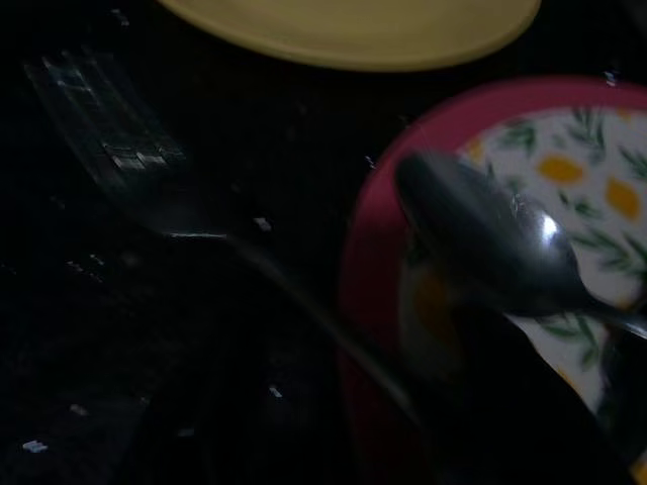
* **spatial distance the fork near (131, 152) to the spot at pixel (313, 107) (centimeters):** 7.0
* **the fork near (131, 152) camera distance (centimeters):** 13.2
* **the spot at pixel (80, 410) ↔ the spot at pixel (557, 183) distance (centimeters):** 17.0
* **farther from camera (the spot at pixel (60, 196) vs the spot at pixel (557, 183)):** spot at pixel (557, 183)
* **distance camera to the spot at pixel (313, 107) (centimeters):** 16.2
